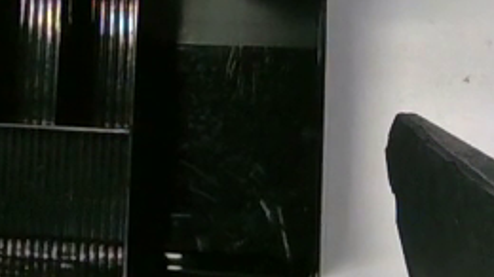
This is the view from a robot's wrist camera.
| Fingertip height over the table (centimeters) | 24.2 |
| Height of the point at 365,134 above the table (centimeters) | 0.0 |
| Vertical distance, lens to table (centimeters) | 39.0 |
